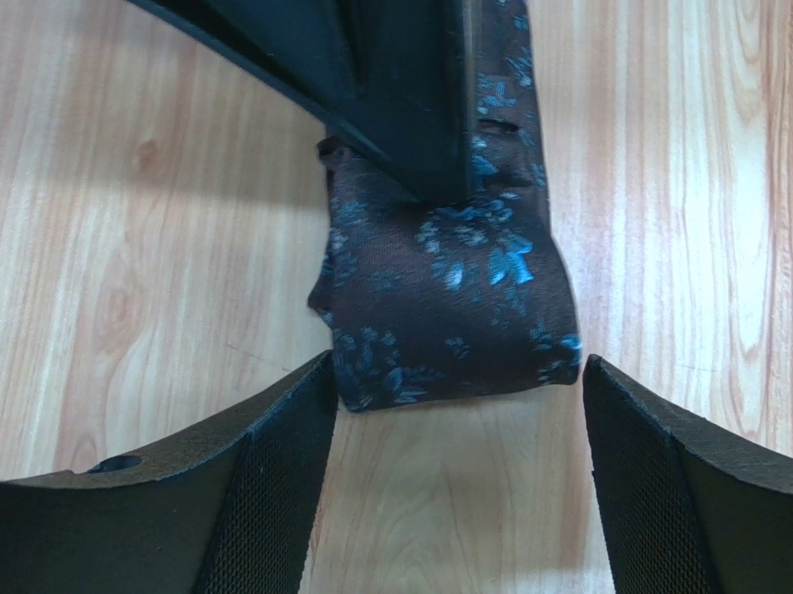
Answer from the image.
[INFO] left/right shift for the fabric located at (442, 295): Left by 0.4 cm
